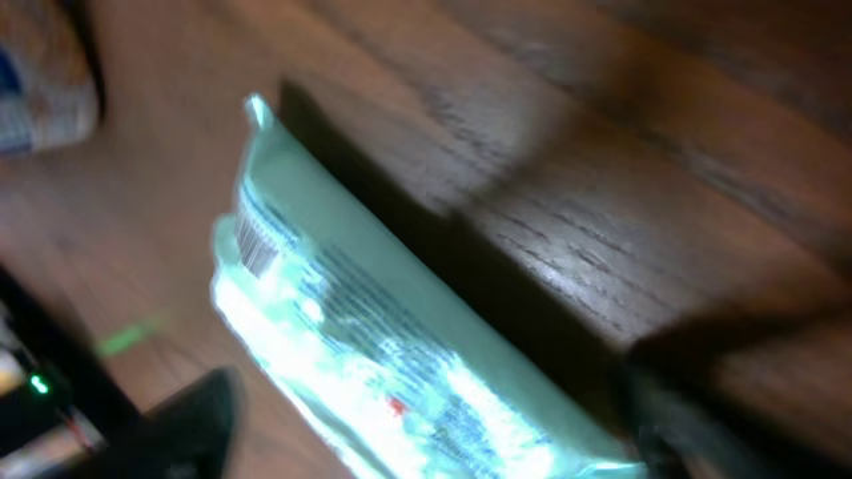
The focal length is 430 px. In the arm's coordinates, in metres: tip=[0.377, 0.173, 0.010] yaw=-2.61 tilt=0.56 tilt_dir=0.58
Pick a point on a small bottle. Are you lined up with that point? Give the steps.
Small bottle: pixel (48, 92)
Spot straight below the gripper: (421, 396)
Error right in the image ≈ -0.175 m
Error up in the image ≈ 0.051 m
Image right, in the arm's axes = (cos(yaw), sin(yaw)) = (cos(-2.61), sin(-2.61)) = (-0.862, -0.507)
Image up, in the arm's axes = (-sin(yaw), cos(yaw)) = (0.507, -0.862)
Move = error right * image right + error up * image up = -0.175 * (-0.862, -0.507) + 0.051 * (0.507, -0.862) = (0.177, 0.045) m
Goal = tip + move = (0.377, 0.173) + (0.177, 0.045) = (0.554, 0.218) m
Length of the move = sqrt(0.177^2 + 0.045^2) = 0.183 m
Lined up (within 0.02 m)? 0.183 >= 0.02, so no
